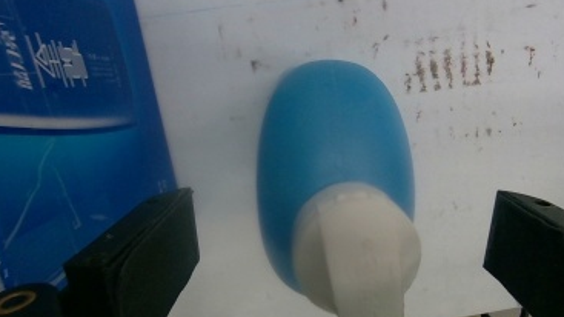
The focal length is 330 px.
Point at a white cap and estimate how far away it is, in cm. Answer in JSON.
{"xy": [355, 237], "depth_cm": 7.9}
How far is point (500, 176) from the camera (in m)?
0.288
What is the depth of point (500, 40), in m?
0.254
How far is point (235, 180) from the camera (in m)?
0.268
